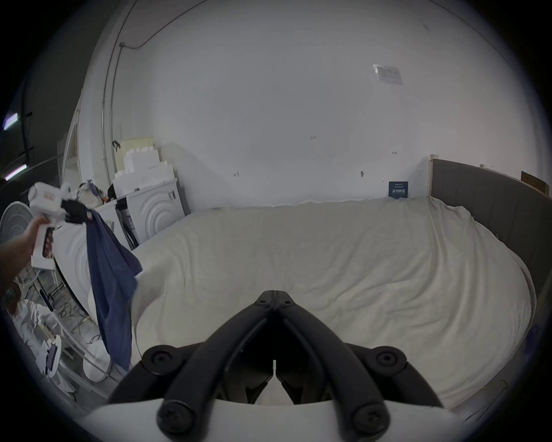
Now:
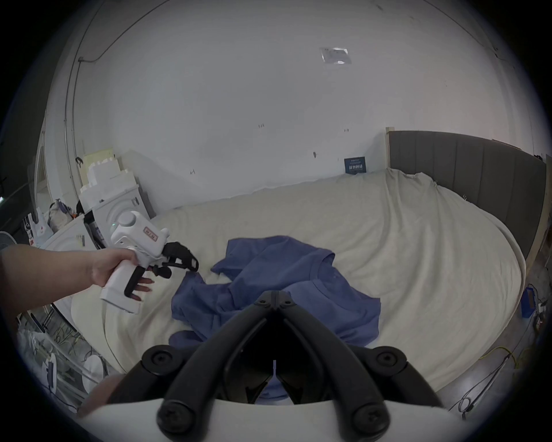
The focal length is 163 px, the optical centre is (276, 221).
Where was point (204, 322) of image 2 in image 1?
hidden
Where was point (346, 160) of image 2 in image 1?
[390, 183]
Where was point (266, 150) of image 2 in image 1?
[315, 163]
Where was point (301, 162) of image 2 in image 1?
[347, 180]
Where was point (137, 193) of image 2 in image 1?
[175, 186]
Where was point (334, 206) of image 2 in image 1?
[386, 232]
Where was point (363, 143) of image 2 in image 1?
[408, 168]
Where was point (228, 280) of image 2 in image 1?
hidden
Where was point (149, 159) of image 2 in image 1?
[191, 155]
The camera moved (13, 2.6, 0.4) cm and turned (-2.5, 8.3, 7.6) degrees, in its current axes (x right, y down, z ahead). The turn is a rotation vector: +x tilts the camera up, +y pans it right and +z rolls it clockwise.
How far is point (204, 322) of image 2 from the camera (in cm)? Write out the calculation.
In image 1: hidden, so can't triangulate
Estimated depth ≈ 27.4 cm
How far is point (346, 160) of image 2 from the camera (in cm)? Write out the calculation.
In image 1: (390, 183)
Lens distortion: too large to triangulate
Estimated depth ≈ 110.6 cm
